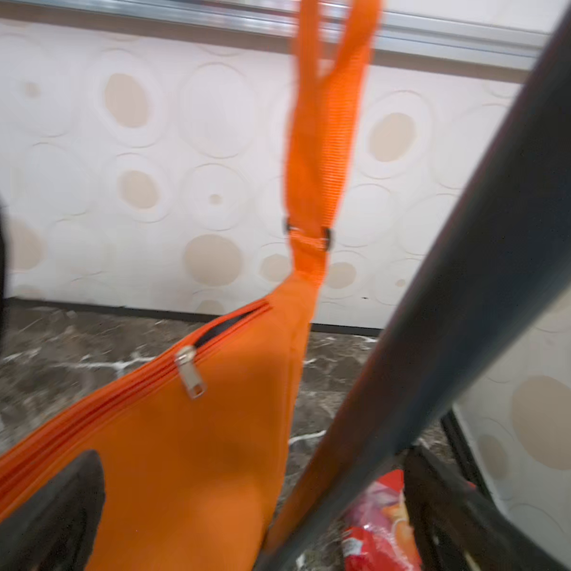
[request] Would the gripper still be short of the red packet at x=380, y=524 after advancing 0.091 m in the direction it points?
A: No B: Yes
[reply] B: Yes
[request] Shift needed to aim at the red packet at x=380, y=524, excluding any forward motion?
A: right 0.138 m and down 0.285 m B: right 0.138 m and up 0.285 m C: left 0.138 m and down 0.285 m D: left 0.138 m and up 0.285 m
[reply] A: right 0.138 m and down 0.285 m
